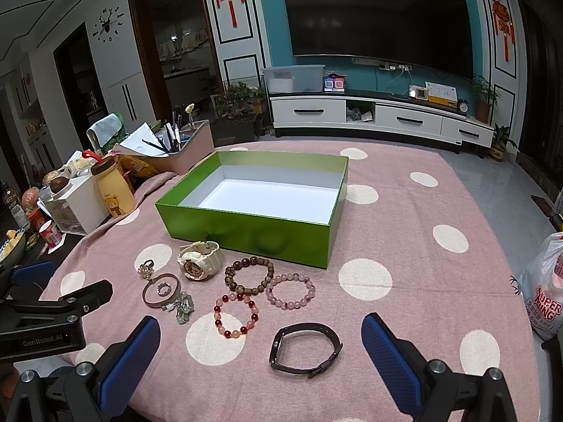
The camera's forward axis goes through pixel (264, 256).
**Question:** Express the location of the watch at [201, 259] relative to the camera as a 3D vector in centimetres, with the axes being x right, y down, z forward.
**Answer:** (-7.9, 1.6, 31.0)

**Question:** I need the 3D location of the yellow bottle in the camera's coordinate frame (x right, y down, z forward). What is it in centimetres?
**Answer:** (-33.0, -12.1, 46.6)

